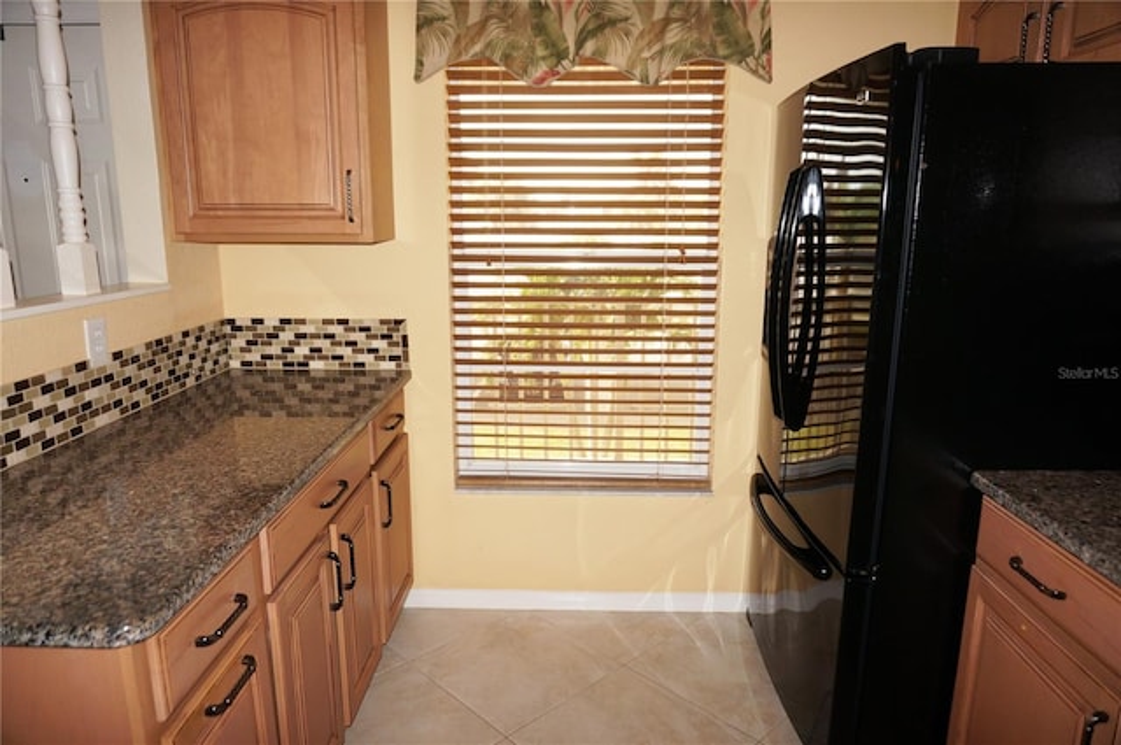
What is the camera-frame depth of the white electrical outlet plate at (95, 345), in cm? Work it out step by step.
Edges: (93, 318), (99, 366)
Real size parallel to the image plane ~ 12.0 cm
Size in the image = sqrt((99 - 93)**2 + (366 - 318)**2) = 48 px
Focal length ~ 720 px
Depth = focal length * real size / size in the image = 720 * 12.0 / 48 = 180.0 cm
